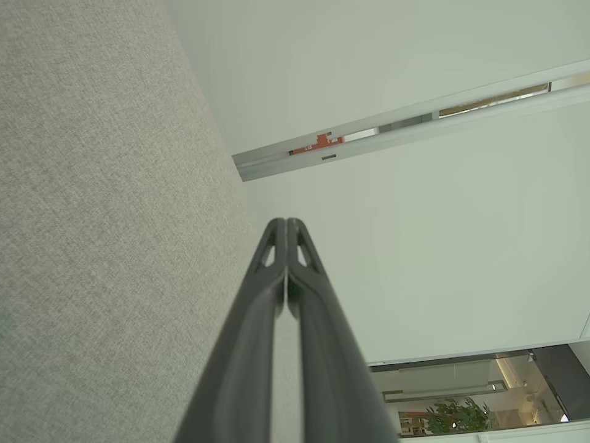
- front-most of point [175, 314], point [579, 240]: Point [175, 314]
- camera depth of point [110, 351]: 17.5 cm
- point [169, 164] range from camera: 26.3 cm
- camera depth of point [104, 368]: 16.9 cm
- farther-by point [465, 129] vs point [211, 309]: 41.6 cm
